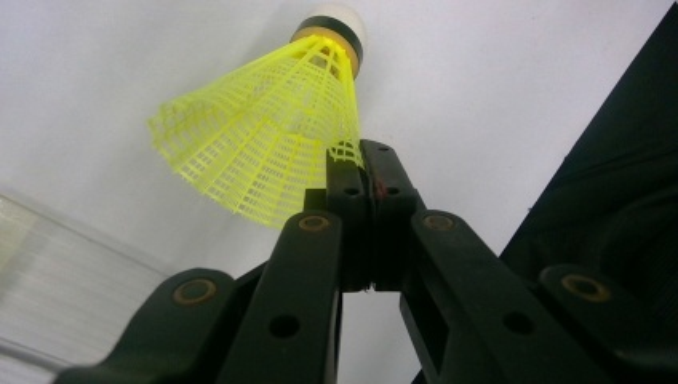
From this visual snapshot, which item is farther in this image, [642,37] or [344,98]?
[642,37]

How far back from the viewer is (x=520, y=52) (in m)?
0.187

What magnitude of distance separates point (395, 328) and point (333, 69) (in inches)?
6.15

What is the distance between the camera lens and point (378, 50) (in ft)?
0.561

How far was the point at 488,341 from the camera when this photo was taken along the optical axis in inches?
1.87

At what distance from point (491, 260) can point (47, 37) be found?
0.183 metres

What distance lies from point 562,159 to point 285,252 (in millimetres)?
202

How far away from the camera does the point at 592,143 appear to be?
0.901 ft

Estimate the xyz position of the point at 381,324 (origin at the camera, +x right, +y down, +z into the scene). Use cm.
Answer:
(2.6, 7.7, 20.2)

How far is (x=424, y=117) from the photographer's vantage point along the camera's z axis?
183 millimetres

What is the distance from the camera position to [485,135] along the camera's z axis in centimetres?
19.2

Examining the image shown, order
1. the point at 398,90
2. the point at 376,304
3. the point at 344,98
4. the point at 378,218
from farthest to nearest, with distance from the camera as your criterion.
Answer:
1. the point at 376,304
2. the point at 398,90
3. the point at 344,98
4. the point at 378,218

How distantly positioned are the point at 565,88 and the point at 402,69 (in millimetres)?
101

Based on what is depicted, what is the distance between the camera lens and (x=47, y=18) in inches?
5.51

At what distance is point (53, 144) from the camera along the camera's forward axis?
14.9 centimetres

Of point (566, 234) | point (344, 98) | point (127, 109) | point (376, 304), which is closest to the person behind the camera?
point (344, 98)

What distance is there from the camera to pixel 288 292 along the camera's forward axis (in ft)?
0.190

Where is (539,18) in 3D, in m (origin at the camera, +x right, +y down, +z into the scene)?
(0.110, -0.094, 0.186)

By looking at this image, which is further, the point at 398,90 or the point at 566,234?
the point at 566,234

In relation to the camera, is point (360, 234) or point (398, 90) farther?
point (398, 90)

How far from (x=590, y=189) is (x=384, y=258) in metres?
0.270

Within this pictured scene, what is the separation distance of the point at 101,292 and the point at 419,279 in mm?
161

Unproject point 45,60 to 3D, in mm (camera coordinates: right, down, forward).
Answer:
(-121, -55, 143)
